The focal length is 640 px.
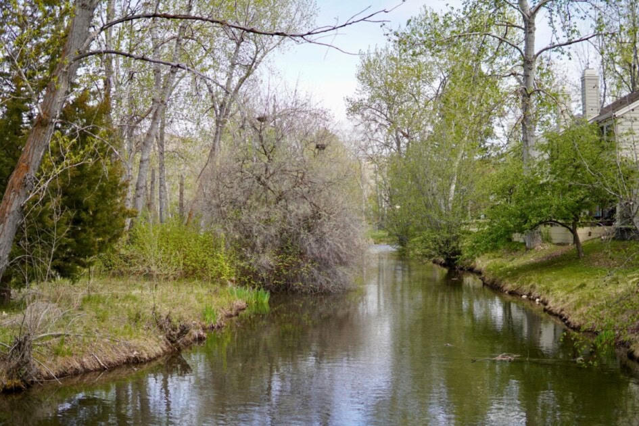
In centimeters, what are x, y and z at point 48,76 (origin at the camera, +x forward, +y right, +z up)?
(768, -326, 165)

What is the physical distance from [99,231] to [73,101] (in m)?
2.65

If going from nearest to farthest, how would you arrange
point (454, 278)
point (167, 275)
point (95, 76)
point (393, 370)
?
point (95, 76)
point (393, 370)
point (167, 275)
point (454, 278)

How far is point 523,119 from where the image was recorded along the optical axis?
23.9 m

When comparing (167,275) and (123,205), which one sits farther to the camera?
(167,275)

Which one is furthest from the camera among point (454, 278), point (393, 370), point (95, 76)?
point (454, 278)

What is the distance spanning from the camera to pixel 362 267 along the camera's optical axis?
24.1 m

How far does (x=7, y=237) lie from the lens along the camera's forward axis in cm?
720

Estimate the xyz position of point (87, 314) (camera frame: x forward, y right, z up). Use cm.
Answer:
(1203, -437, -192)

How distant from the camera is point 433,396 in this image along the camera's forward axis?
1016 centimetres

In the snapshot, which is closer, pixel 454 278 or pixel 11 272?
pixel 11 272

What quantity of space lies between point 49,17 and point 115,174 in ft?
22.6

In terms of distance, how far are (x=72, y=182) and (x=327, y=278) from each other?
36.8 ft

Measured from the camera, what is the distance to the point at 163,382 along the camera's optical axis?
10.9m

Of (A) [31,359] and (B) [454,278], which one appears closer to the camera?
(A) [31,359]

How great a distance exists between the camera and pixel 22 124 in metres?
12.0

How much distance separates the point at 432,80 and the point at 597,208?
19651mm

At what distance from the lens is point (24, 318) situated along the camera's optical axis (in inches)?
373

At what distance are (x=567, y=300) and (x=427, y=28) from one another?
41.1ft

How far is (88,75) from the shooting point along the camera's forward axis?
332 inches

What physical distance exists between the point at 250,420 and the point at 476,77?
59.2 feet

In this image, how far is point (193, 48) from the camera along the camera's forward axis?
24391mm

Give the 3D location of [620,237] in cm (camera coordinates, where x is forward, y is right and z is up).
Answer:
(2270, 1069, -88)
